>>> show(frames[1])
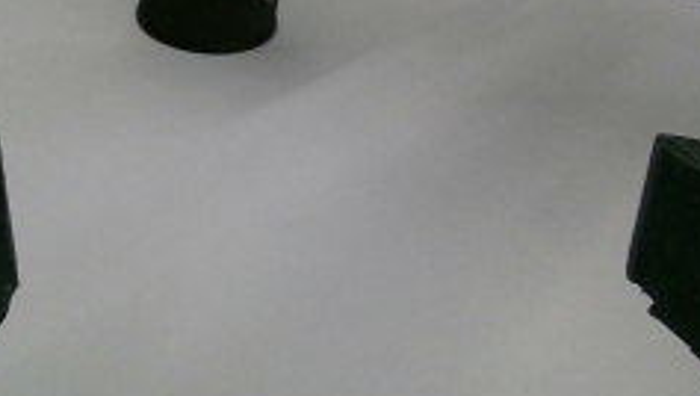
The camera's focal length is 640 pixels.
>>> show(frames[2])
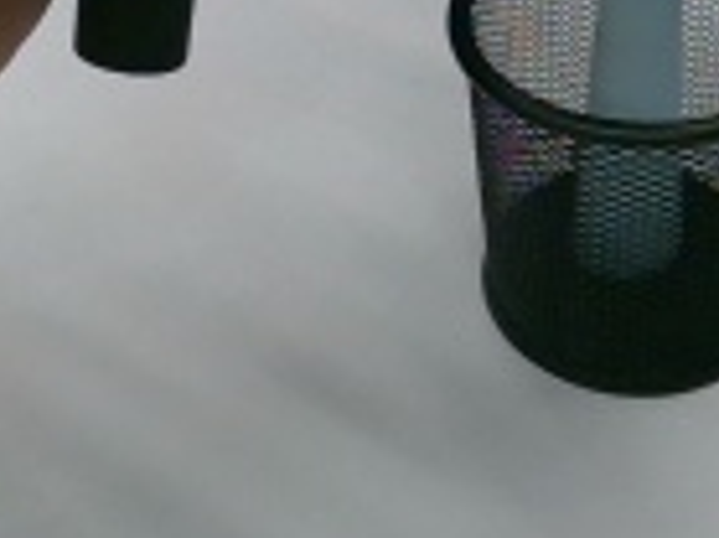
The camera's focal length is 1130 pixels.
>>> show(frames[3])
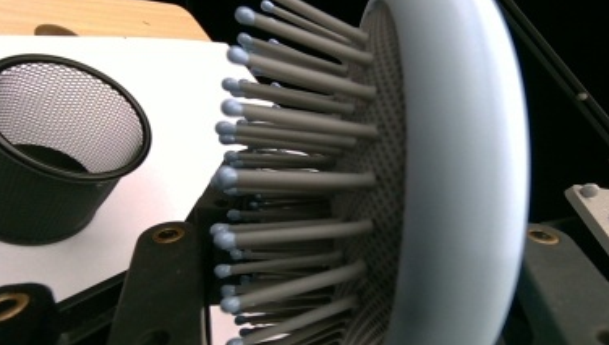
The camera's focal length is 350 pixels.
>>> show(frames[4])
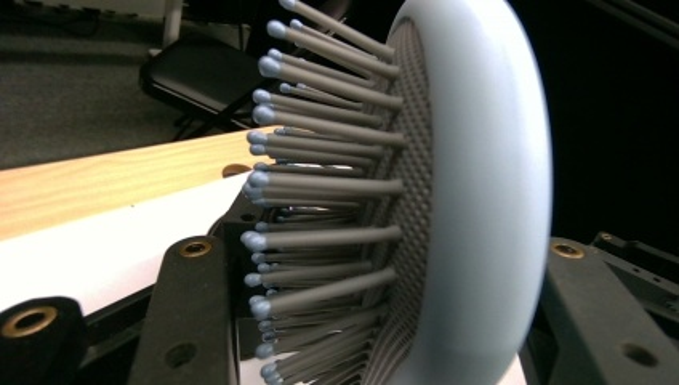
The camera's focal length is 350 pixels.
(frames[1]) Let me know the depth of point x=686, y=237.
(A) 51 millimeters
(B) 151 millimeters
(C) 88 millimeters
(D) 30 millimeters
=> C
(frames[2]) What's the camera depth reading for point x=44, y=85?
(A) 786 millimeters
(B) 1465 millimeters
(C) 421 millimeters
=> C
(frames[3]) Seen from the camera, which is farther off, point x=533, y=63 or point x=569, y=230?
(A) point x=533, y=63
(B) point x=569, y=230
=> A
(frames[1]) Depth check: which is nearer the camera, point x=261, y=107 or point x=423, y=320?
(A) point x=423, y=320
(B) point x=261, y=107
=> A
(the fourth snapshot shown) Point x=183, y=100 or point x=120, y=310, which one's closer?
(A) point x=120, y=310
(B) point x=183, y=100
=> A
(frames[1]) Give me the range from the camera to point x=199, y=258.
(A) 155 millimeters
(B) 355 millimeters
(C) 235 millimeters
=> C
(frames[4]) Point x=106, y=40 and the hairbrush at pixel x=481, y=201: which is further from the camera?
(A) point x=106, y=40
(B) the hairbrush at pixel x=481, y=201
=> A
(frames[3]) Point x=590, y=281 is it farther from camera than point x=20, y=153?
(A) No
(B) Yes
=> A
